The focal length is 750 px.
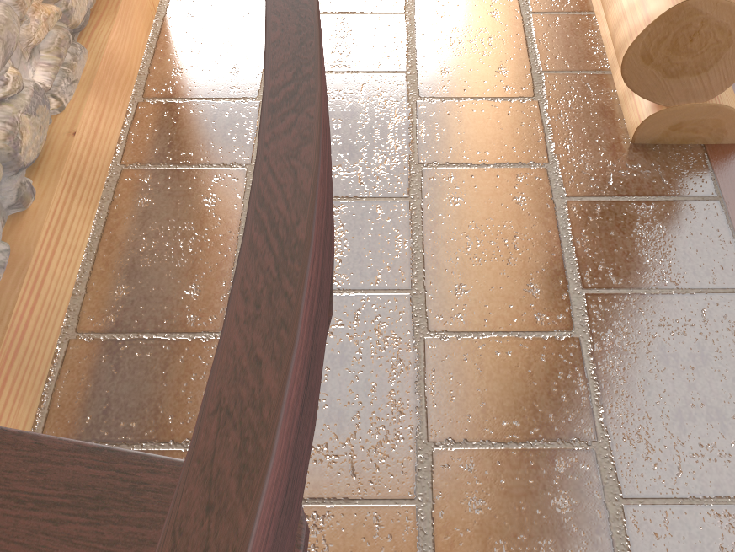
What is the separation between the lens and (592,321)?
173 cm

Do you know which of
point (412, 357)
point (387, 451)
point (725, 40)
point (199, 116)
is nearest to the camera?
point (387, 451)

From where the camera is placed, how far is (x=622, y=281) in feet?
5.90

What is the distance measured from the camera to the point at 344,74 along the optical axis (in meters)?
2.29

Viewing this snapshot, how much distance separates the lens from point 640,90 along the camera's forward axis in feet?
6.35

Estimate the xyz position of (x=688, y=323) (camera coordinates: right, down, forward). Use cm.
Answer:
(75, 11, 172)

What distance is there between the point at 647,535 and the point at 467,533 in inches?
13.9

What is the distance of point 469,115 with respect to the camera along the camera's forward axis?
2.17m

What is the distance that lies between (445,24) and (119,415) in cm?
158

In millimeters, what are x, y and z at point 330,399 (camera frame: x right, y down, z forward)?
(-81, 269, 1633)

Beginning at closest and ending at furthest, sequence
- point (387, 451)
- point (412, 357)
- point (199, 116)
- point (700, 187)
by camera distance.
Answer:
point (387, 451)
point (412, 357)
point (700, 187)
point (199, 116)

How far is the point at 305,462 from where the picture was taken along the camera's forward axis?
0.20 metres

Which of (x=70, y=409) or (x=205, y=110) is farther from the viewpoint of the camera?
(x=205, y=110)

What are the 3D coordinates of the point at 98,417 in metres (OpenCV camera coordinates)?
(-0.58, 0.31, 1.62)

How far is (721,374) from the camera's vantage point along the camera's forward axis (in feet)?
5.38

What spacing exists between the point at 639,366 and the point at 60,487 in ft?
4.40

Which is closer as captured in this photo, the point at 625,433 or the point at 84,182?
the point at 625,433

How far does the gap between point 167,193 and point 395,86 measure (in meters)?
0.75

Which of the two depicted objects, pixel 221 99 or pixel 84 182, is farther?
pixel 221 99

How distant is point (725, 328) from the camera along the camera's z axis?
171 centimetres

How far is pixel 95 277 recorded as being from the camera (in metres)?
1.85

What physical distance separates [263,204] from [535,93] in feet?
7.05

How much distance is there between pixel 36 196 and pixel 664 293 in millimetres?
1486
